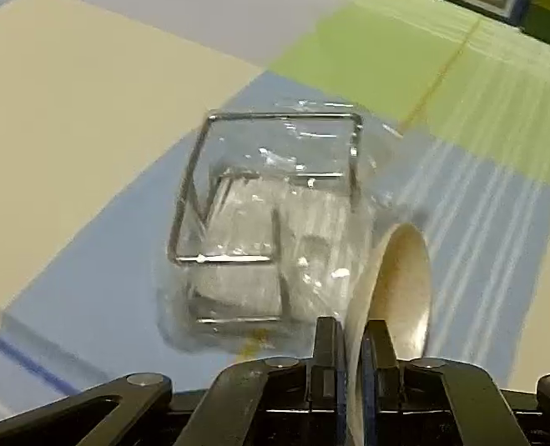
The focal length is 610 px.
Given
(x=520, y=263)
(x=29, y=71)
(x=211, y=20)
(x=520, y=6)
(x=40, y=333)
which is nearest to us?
(x=40, y=333)

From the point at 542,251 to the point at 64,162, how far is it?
7.17 inches

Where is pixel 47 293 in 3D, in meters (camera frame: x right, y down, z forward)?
(-0.070, 0.022, 0.182)

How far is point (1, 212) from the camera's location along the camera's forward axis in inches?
7.87

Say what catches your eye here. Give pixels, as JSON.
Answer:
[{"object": "tape roll", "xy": [405, 276]}, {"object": "wrapped wire rack", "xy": [259, 226]}]

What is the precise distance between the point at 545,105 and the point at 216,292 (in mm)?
208

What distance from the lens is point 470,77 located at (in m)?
0.302

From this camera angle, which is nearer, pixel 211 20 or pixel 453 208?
pixel 453 208

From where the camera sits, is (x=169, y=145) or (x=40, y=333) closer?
(x=40, y=333)

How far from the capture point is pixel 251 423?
0.253 feet

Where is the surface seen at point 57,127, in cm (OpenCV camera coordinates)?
(-8.6, -3.6, 23.3)

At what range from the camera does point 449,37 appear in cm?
33.0

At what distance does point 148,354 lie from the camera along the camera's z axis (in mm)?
173

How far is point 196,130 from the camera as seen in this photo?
244 mm

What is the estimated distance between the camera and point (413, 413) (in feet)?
0.286

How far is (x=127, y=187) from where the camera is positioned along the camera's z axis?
21.7 cm

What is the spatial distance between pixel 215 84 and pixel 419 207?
103 mm

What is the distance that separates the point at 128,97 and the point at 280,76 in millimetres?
70
